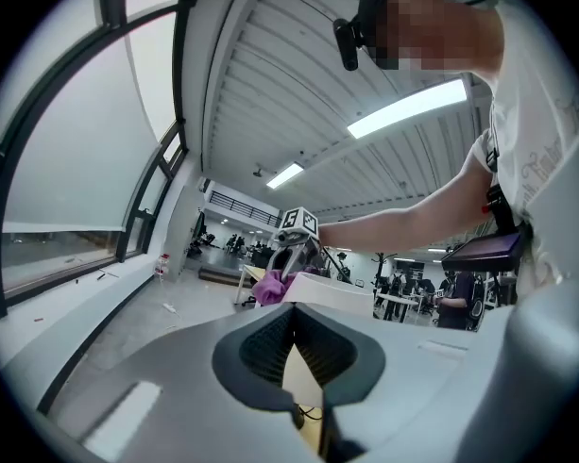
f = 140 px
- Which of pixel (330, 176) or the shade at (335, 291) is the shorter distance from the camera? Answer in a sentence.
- I'd say the shade at (335, 291).
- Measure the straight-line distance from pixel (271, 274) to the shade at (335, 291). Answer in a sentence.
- It comes to 0.14 m.
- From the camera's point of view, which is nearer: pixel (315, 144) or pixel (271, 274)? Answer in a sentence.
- That would be pixel (271, 274).
